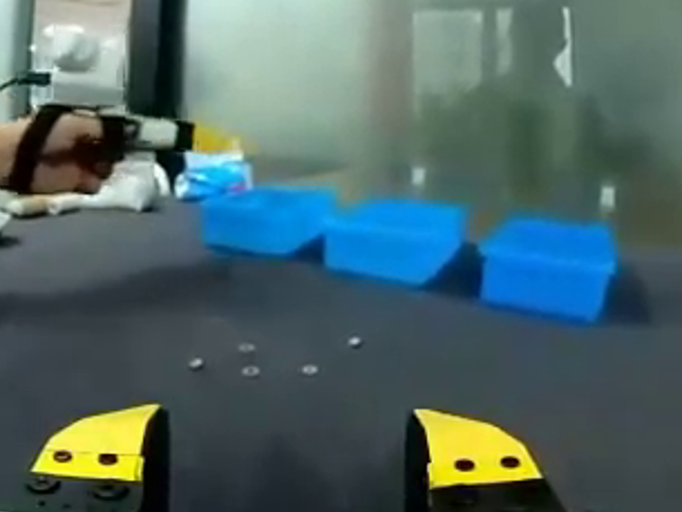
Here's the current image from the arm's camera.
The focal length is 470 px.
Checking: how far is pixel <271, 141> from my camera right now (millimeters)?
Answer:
861 millimeters
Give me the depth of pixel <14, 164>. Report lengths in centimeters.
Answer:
32.5 centimeters
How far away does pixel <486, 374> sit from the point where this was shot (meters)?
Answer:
0.290 meters
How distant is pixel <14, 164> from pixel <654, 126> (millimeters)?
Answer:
733 millimeters
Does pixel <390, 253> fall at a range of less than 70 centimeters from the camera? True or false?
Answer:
true
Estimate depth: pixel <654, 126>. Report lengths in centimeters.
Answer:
51.9 centimeters
